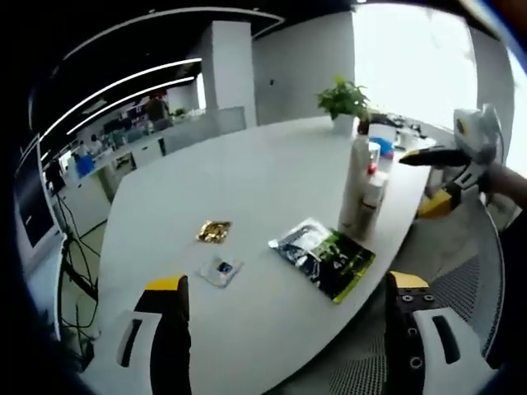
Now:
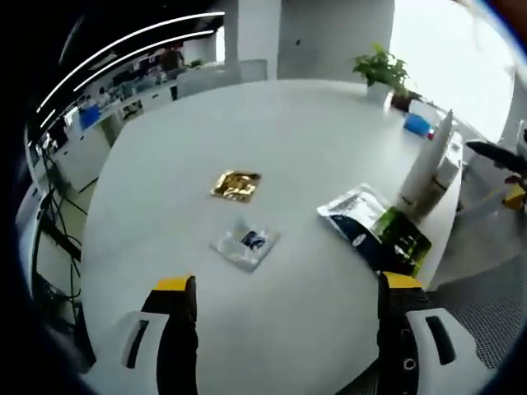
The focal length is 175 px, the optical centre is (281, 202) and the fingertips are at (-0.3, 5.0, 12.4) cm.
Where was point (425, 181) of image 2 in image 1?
[354, 205]
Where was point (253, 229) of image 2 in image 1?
[224, 260]
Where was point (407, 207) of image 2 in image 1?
[346, 229]
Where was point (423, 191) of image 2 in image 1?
[356, 213]
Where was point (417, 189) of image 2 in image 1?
[350, 213]
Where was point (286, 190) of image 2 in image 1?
[249, 231]
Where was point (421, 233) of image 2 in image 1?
[363, 248]
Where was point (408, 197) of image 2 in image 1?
[345, 221]
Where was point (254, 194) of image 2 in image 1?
[226, 237]
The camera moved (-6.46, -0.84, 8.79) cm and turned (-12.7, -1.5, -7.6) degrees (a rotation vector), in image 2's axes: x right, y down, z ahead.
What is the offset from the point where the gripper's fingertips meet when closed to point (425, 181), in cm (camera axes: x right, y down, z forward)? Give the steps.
Same point in image 1: (354, 205)
Lens distortion: too large to triangulate
Depth by eye ≈ 17.2 cm
Right of the camera ≈ 19.1 cm
Down from the camera ≈ -2.7 cm
Offset = (right, down, depth) - fingertips = (19.1, -2.7, 17.2) - (-0.3, 5.0, 12.4) = (19.4, -7.7, 4.8) cm
Would the fingertips close on that exact spot? no
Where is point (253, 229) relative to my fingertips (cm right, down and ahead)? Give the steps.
Same point in image 1: (224, 260)
Lens distortion: too large to triangulate
Depth by eye ≈ 20.9 cm
Right of the camera = (x - centre x) * depth / focal length = (253 - 281) * 20.9 / 175 = -3.3 cm
Down from the camera = (y - centre y) * depth / focal length = (229 - 202) * 20.9 / 175 = 3.2 cm
Offset = (right, down, depth) - fingertips = (-3.3, 3.2, 20.9) - (-0.3, 5.0, 12.4) = (-3.0, -1.8, 8.5) cm
Would the fingertips close on that exact spot? no
